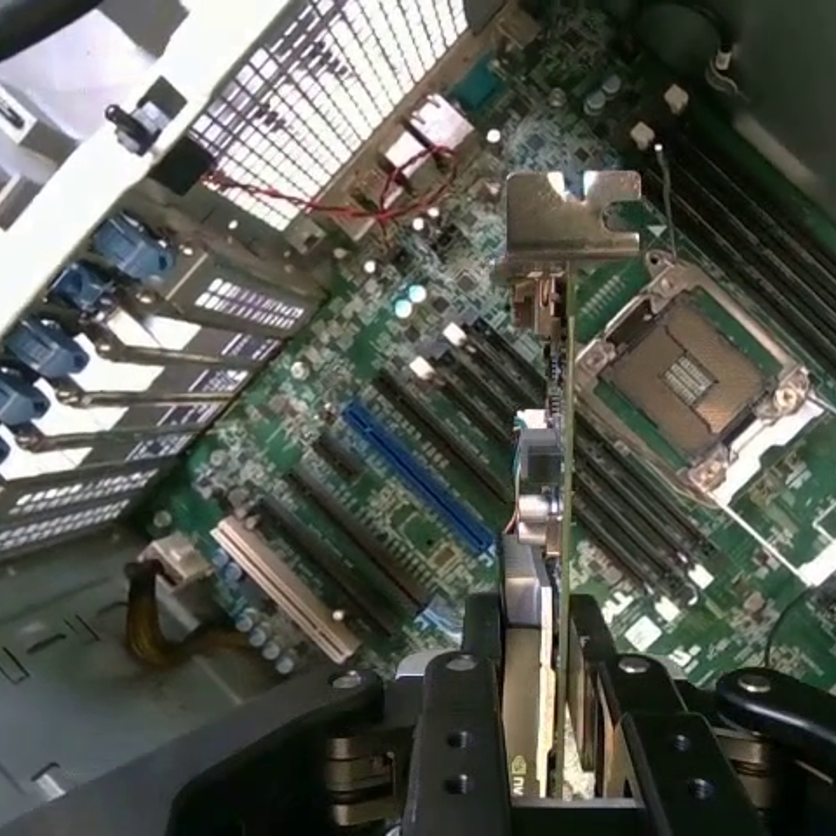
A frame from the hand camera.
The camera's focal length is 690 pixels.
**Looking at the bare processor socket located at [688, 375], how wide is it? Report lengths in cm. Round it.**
Just about 8 cm.

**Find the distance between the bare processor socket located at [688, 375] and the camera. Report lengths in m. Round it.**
Around 0.30 m.

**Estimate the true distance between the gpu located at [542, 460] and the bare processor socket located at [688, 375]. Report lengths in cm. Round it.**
I get 17 cm.

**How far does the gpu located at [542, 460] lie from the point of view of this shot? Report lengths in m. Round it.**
Depth: 0.15 m.

